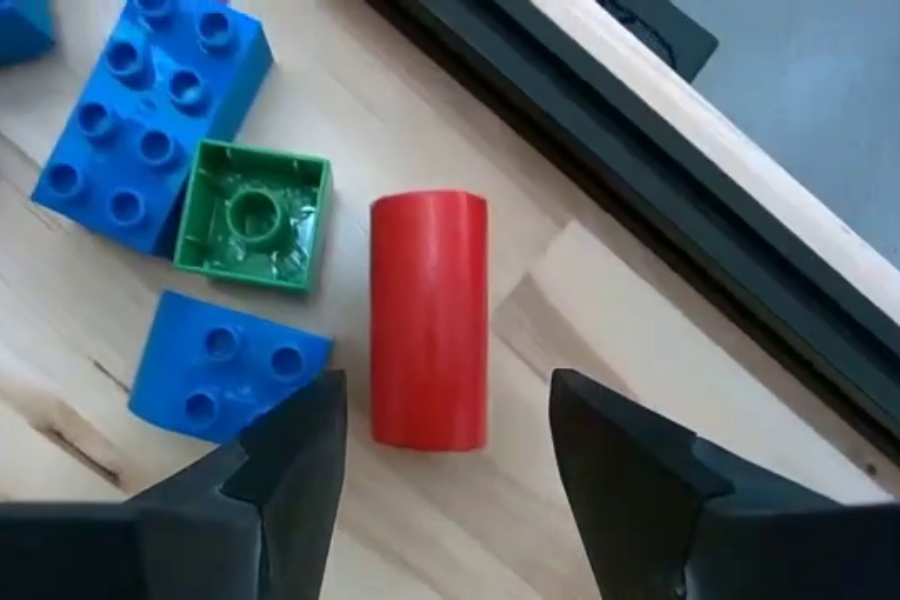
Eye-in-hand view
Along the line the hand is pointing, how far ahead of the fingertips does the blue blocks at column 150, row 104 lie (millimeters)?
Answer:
43 millimeters.
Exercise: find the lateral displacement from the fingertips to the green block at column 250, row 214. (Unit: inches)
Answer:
Left: 1.8 inches.
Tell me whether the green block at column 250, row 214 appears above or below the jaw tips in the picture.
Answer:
Above.
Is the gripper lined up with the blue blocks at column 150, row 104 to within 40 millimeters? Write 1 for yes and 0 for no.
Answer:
0
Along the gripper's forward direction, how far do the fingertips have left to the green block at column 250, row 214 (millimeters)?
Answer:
35 millimeters.
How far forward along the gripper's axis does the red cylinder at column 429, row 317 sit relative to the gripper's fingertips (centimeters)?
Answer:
1.9 centimeters.
